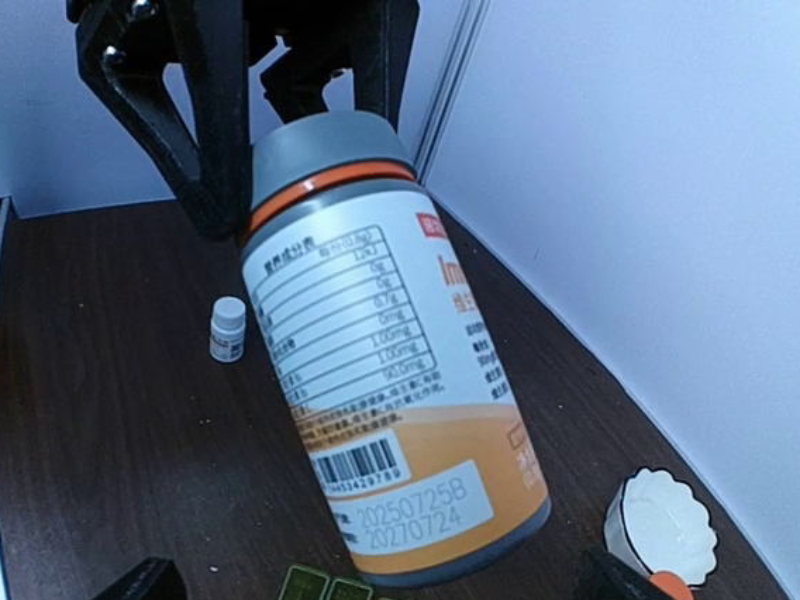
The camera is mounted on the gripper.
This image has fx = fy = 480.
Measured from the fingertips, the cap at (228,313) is 35.4 cm away.
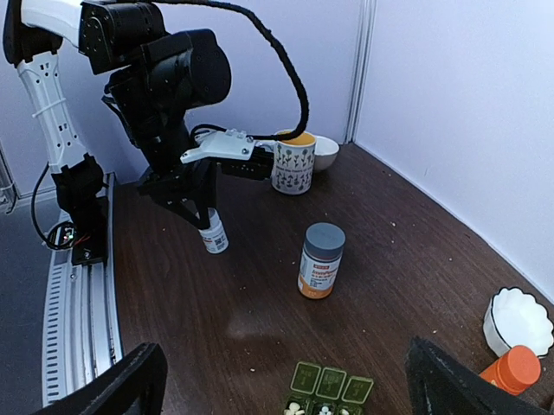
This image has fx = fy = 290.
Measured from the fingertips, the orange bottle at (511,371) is 29.4 cm away.
